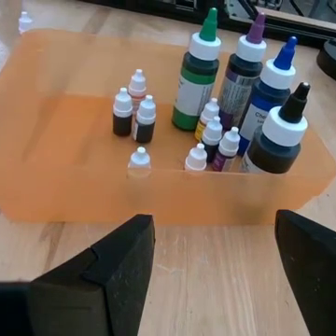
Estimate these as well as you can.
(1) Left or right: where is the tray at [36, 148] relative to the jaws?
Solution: left
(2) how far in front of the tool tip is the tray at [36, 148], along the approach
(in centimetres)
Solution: around 16.2 centimetres
